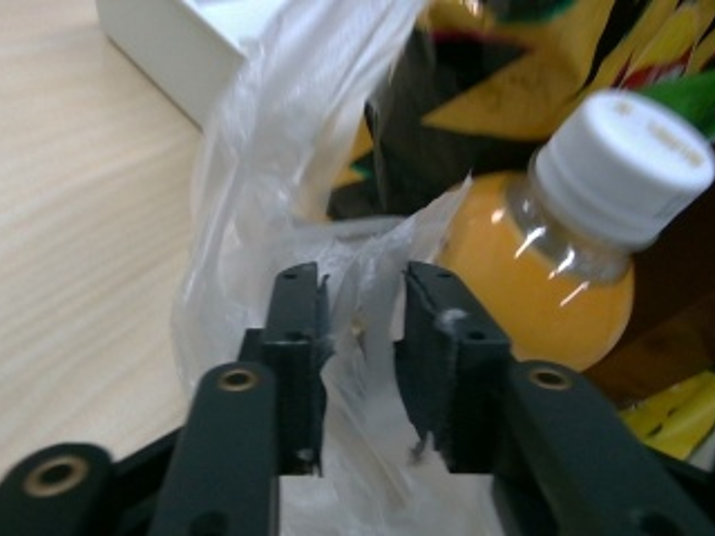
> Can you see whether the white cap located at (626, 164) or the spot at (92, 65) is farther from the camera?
The spot at (92, 65) is farther.
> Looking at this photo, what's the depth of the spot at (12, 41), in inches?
Estimated at 11.9 in.
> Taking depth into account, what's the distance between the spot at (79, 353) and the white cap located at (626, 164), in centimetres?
About 21.0 cm apart.
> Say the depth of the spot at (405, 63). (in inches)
Its depth is about 6.1 in.
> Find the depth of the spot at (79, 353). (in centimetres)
Estimated at 20.2 cm.
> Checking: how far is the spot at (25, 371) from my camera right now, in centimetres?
The depth is 19.0 cm.
